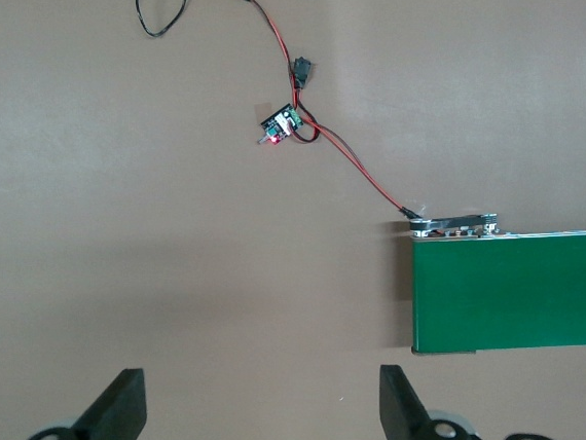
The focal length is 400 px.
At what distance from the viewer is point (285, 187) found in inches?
22.33

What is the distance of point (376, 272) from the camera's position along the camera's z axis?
1.906 feet

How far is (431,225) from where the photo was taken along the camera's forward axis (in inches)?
20.05

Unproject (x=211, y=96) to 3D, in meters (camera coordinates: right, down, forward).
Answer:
(-0.113, -0.172, 0.553)

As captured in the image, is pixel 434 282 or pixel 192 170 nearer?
pixel 434 282

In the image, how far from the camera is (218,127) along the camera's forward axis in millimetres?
558

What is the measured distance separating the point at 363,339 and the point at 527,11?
50.7 cm

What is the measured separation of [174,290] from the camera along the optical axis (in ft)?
1.921

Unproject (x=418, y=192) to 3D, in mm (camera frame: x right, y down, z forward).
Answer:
(178, -39, 566)

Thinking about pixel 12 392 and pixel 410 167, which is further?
pixel 12 392

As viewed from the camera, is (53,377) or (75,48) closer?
(75,48)

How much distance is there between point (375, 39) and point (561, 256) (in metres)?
0.373

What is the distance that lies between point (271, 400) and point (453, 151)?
1.494 feet

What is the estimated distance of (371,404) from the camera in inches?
23.82

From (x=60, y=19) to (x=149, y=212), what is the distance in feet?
0.945

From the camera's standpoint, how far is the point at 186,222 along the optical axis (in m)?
0.574

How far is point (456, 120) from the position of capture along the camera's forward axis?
0.554 meters
